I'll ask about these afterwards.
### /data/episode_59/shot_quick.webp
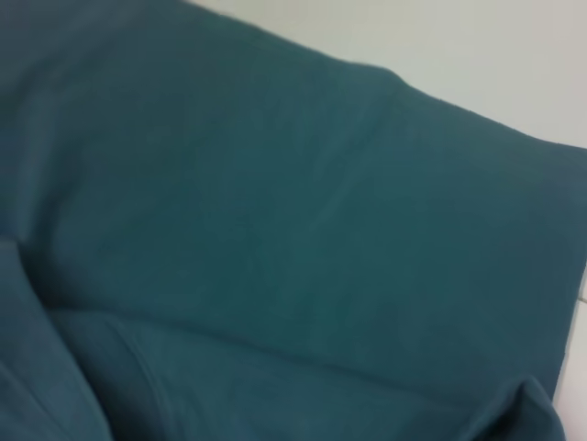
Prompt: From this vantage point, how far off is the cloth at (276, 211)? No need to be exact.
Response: 33 cm

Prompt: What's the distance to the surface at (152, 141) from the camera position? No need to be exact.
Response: 35 cm

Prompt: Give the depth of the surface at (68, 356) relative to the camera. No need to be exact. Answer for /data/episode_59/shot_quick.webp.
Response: 27 cm

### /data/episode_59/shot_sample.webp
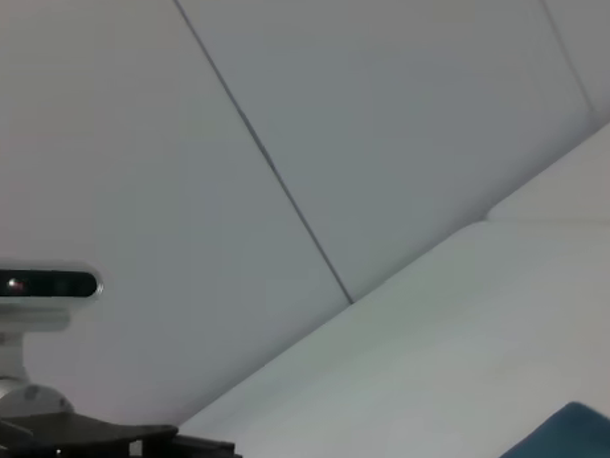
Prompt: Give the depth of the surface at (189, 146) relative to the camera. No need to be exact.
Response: 90 cm

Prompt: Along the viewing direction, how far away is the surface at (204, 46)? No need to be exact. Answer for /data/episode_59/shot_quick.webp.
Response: 41 cm

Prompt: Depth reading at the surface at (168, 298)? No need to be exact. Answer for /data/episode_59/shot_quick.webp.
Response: 29 cm

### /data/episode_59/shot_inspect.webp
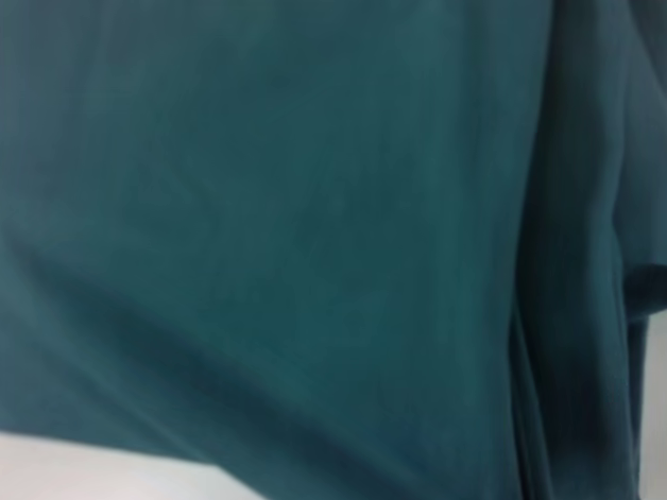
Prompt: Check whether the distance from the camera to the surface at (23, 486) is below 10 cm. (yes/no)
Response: no

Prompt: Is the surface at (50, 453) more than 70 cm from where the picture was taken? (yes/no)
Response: no

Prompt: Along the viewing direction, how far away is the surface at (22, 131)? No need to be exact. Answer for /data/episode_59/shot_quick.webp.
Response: 34 cm

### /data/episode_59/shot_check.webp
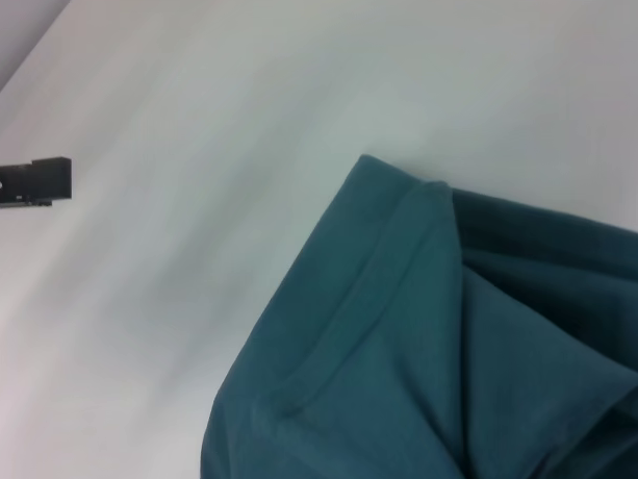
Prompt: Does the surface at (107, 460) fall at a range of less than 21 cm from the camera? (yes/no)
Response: no

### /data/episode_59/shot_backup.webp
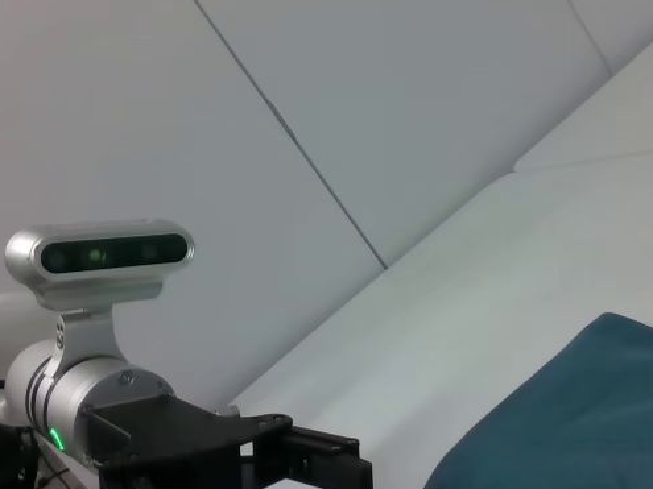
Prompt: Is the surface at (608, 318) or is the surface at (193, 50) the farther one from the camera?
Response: the surface at (193, 50)

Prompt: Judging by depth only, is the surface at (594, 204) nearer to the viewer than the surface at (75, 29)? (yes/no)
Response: yes

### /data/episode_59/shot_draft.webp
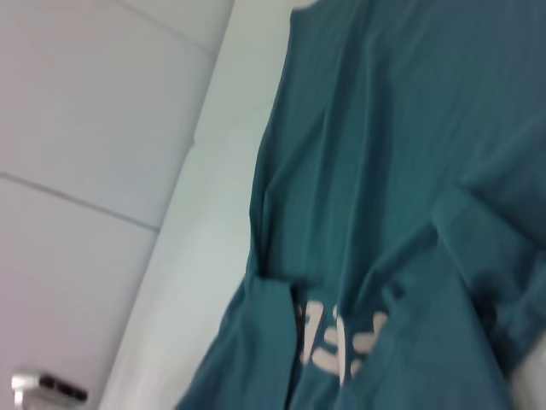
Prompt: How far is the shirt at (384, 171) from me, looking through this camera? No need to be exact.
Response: 46 cm

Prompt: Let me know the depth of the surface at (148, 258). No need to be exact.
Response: 102 cm

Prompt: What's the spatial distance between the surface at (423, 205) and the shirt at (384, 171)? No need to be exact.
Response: 7 cm

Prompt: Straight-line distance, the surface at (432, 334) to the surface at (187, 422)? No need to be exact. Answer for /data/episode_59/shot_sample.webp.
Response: 32 cm

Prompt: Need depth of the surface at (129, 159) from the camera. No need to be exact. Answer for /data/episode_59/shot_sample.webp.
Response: 88 cm

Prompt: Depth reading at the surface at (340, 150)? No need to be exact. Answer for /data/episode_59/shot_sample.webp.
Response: 96 cm

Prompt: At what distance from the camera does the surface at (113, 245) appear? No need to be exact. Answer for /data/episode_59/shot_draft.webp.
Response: 99 cm

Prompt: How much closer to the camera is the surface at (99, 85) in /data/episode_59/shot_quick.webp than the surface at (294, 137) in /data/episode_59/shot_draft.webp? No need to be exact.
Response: 26 cm

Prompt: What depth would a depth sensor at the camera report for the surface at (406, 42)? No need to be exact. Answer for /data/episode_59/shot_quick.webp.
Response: 45 cm

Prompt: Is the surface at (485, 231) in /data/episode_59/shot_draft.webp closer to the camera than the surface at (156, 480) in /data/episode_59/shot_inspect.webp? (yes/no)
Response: no

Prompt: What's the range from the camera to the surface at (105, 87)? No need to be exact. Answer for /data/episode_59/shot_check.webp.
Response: 60 cm

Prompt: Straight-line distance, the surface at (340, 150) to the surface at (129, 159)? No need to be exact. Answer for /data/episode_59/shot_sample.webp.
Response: 25 cm

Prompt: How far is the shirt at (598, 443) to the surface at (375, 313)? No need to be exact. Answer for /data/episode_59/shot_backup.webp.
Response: 46 cm

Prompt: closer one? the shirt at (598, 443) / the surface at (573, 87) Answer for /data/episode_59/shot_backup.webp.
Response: the shirt at (598, 443)

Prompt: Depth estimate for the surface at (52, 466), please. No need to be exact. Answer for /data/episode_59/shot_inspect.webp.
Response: 28 cm

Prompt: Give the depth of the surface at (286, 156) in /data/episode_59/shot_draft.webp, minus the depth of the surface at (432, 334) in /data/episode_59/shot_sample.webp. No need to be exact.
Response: -11 cm

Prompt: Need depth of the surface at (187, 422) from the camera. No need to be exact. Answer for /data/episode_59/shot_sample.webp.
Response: 90 cm

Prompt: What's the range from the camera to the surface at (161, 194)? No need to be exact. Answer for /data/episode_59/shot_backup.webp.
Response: 89 cm

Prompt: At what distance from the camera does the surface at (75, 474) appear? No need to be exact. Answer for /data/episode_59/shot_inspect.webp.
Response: 28 cm

